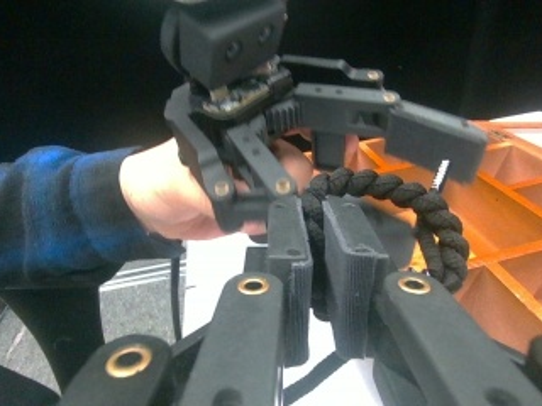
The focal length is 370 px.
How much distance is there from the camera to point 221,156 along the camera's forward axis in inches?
6.44

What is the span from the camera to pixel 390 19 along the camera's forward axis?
107.4 cm

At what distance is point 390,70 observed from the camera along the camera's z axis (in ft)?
3.799

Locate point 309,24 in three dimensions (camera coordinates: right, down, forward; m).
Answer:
(0.108, -0.507, 1.040)

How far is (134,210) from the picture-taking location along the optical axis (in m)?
0.230

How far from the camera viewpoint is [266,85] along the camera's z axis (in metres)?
0.169

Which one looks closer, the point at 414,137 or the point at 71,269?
the point at 414,137

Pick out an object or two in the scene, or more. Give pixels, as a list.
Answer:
- black braided cord (387,190)

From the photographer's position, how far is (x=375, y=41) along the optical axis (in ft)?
3.610

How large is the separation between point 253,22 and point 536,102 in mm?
1540

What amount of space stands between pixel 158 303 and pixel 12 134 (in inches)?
28.83

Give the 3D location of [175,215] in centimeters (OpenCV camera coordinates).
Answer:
(-5.7, 0.8, 21.9)

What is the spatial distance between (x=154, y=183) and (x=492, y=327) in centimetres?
21.7

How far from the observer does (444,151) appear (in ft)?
0.503

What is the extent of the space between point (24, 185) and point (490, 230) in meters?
0.345

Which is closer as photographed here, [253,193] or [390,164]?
[253,193]

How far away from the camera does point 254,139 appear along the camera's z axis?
15.2 centimetres

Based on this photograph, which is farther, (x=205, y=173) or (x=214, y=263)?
(x=214, y=263)
